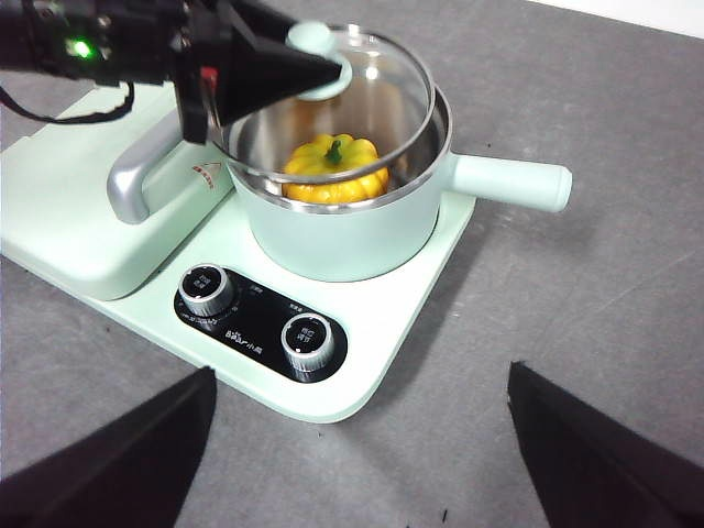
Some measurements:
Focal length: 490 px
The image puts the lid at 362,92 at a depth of 37.4cm.
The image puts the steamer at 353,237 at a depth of 31.9cm.
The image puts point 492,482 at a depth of 33.5cm.
